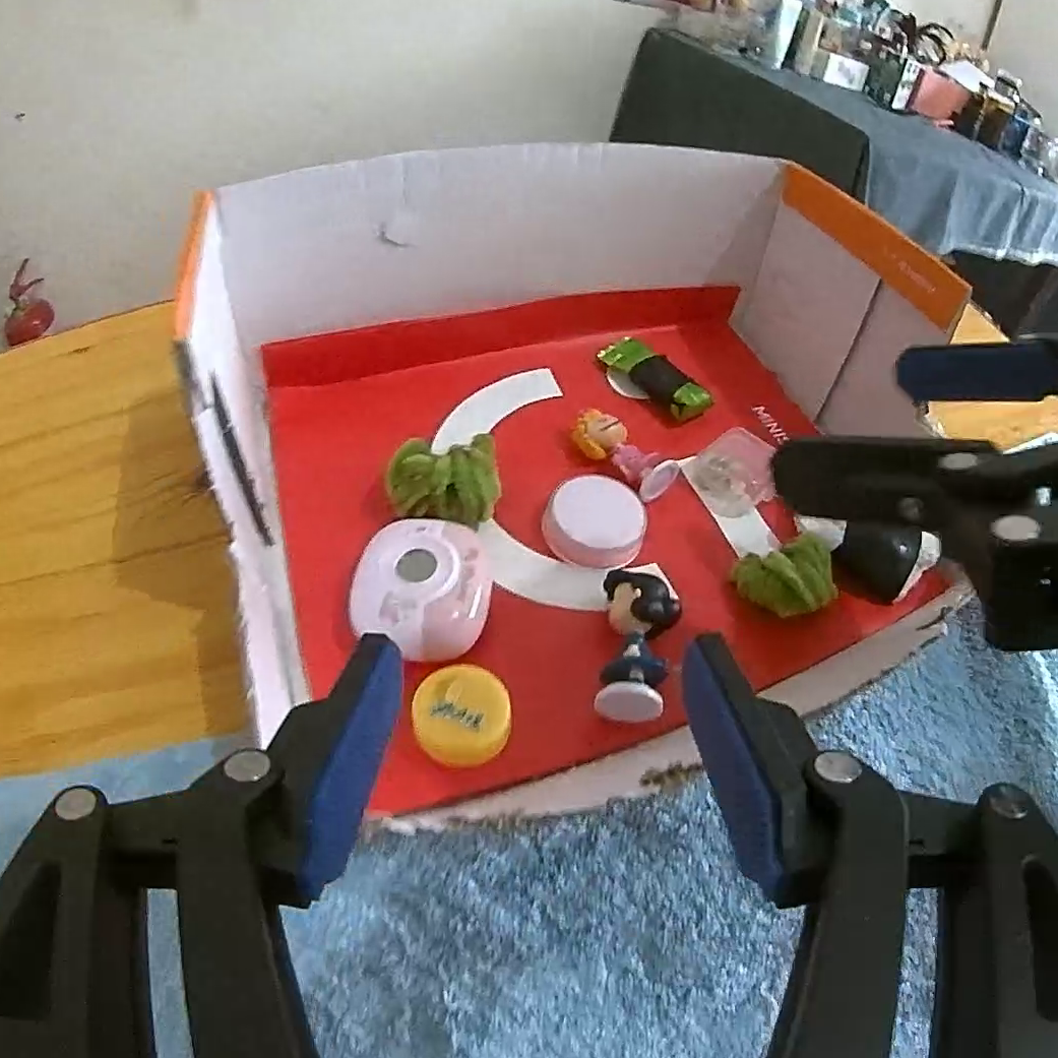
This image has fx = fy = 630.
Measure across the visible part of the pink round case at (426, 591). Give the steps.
Physical size: about 5.2 cm
Opposite edges: (352, 577), (489, 603)
Size in pixels = sqrt((489 - 352)^2 + (603 - 577)^2) = 139 px
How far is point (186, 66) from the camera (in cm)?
82.3
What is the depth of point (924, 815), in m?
0.065
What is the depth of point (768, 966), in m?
0.159
